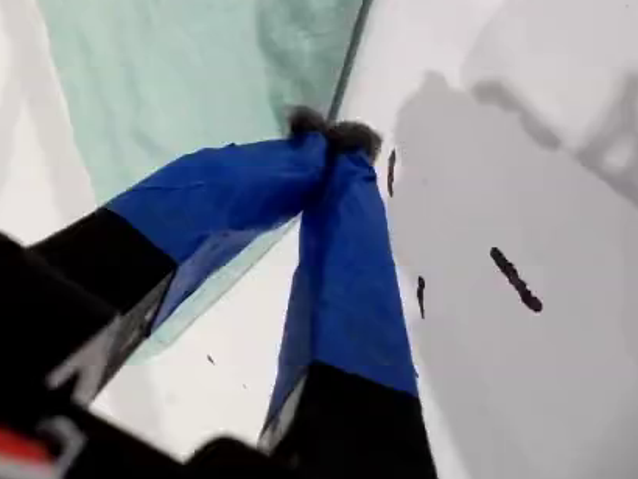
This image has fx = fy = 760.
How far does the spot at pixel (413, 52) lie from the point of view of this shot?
~201 millimeters
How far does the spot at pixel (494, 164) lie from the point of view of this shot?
~187 millimeters
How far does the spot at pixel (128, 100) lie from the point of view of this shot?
~306 millimeters
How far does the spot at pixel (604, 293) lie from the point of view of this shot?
~170 millimeters
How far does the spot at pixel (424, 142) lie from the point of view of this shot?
~202 millimeters
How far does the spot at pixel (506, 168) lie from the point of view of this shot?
~184 millimeters
